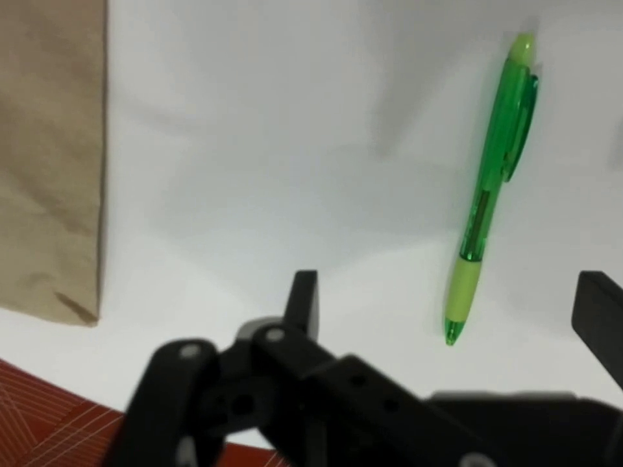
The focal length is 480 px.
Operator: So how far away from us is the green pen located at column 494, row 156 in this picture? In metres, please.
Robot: Roughly 0.190 metres
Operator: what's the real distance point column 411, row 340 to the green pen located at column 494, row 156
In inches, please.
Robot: Roughly 4.3 inches
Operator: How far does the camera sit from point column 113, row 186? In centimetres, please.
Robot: Roughly 22.9 centimetres
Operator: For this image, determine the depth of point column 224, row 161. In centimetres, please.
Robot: Roughly 21.5 centimetres
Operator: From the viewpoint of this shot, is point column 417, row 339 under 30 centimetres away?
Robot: Yes
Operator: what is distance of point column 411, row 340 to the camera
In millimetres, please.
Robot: Roughly 248 millimetres
